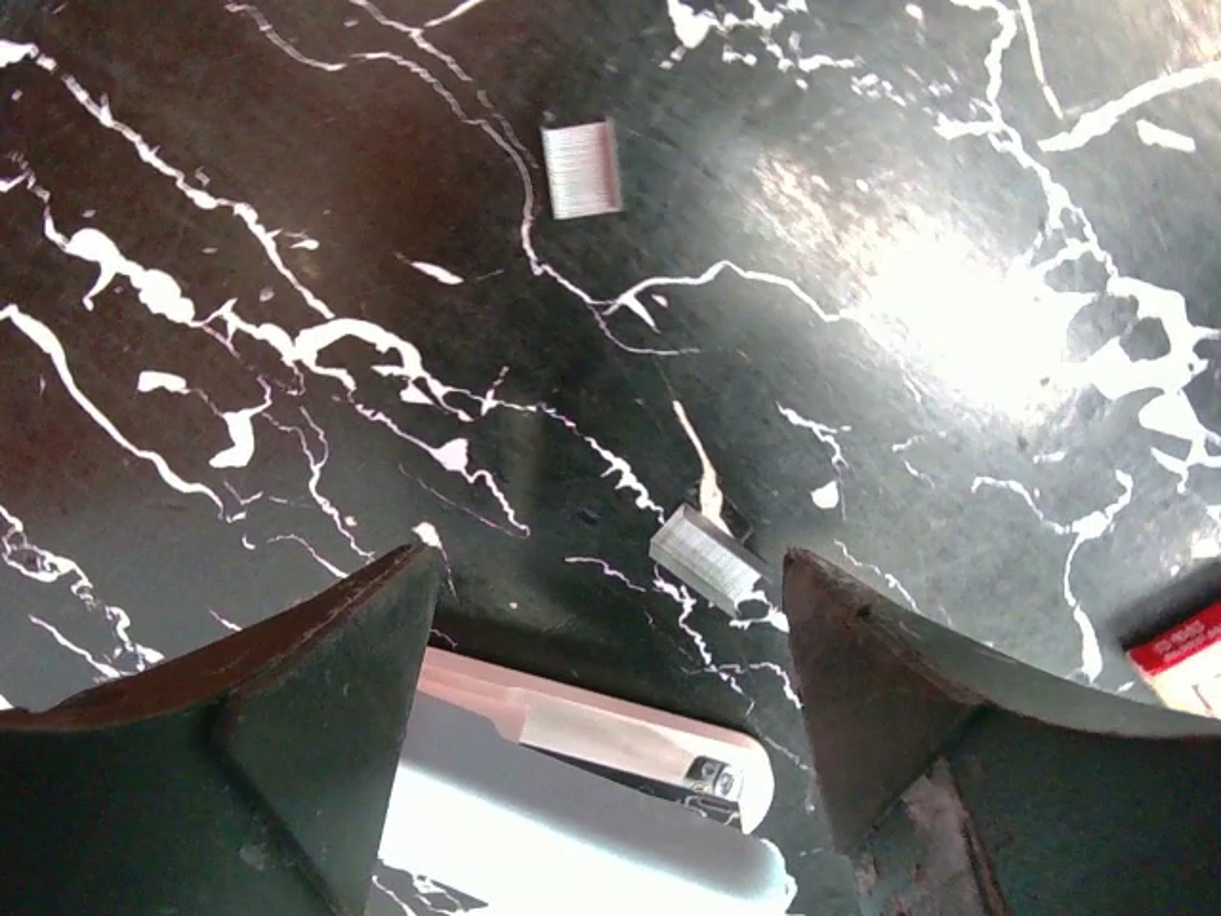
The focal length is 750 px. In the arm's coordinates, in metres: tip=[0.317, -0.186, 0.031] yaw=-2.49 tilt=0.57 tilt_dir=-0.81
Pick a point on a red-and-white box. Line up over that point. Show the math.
Red-and-white box: pixel (1179, 663)
Where the gripper would land: (611, 524)
Error right in the image ≈ 0.124 m
Error up in the image ≈ -0.023 m
Image right, in the arm's axes = (cos(yaw), sin(yaw)) = (cos(-2.49), sin(-2.49)) = (-0.795, -0.606)
Image up, in the arm's axes = (-sin(yaw), cos(yaw)) = (0.606, -0.795)
Move = error right * image right + error up * image up = 0.124 * (-0.795, -0.606) + (-0.023) * (0.606, -0.795) = (-0.113, -0.057) m
New position = tip + move = (0.317, -0.186) + (-0.113, -0.057) = (0.204, -0.243) m
Length of the move = sqrt((-0.113)^2 + (-0.057)^2) = 0.127 m
Already lined up (within 0.02 m)? 0.127 >= 0.02, so no
